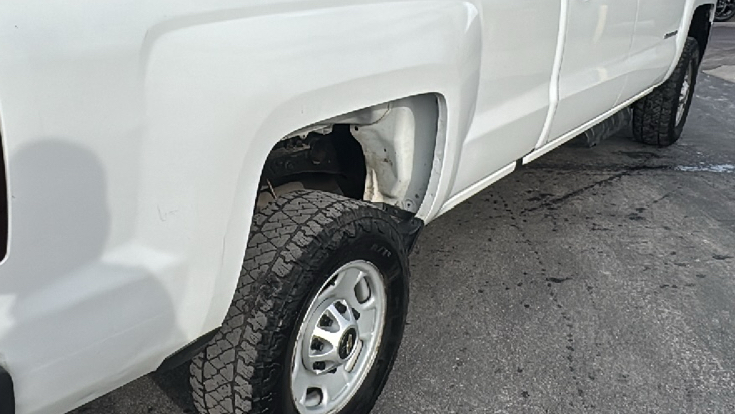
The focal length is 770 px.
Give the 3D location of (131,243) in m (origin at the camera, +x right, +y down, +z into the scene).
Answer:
(-0.50, 0.08, 1.56)

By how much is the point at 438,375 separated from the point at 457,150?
33.1 inches

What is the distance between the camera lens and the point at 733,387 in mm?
3040

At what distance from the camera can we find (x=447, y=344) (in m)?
3.16

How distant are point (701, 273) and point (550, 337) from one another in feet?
3.90

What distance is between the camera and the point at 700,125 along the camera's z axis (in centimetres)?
736

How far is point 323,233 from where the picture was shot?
2.12 m

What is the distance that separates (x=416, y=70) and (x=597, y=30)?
181 cm

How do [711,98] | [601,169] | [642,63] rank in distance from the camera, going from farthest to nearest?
1. [711,98]
2. [601,169]
3. [642,63]

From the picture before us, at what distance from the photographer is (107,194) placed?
1.47m

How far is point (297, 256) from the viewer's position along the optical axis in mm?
2039

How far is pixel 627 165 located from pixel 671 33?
1.06 metres

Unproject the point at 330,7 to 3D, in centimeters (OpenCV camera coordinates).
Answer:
(-10, -51, 194)

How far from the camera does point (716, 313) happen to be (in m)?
3.63

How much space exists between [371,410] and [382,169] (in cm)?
82

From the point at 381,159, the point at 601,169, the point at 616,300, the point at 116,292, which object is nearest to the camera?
the point at 116,292

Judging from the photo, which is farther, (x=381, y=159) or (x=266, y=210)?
(x=381, y=159)

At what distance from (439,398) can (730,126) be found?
18.4 feet

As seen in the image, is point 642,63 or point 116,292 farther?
point 642,63

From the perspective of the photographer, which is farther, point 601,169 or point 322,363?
point 601,169

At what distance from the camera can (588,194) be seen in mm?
5200

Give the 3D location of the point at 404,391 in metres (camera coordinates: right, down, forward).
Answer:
(0.12, 0.66, 2.82)

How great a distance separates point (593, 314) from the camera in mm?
3532
